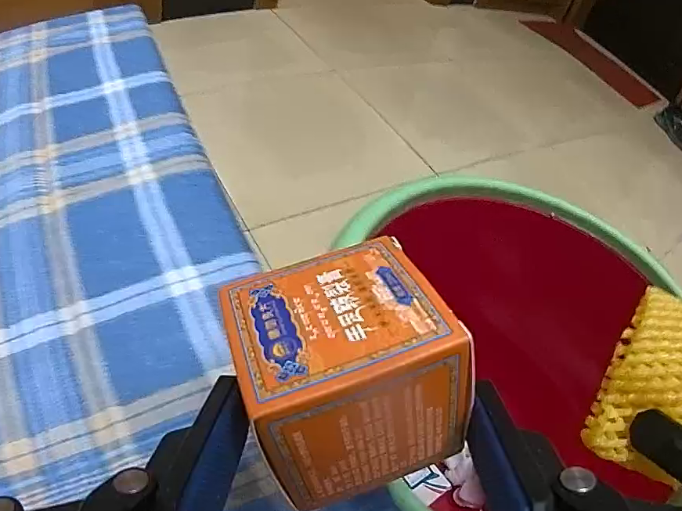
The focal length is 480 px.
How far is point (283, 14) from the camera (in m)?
1.538
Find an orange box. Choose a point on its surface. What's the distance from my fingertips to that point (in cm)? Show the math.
Where the fingertips would meet: at (360, 390), depth ~ 13.1 cm
Orange box: at (351, 359), depth ~ 9.3 cm
Ahead = object depth - fingertip depth = 9.3 - 13.1 = -3.8 cm
Right of the fingertips ~ -0.2 cm
Down from the fingertips ~ -1.6 cm
Straight-line distance = sqrt(ahead**2 + right**2 + down**2) = sqrt((-3.8)**2 + (-0.2)**2 + (-1.6)**2) = 4.1 cm
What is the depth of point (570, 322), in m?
0.342
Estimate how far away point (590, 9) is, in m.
2.307
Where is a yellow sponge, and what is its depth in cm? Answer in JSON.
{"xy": [678, 359], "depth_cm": 15.9}
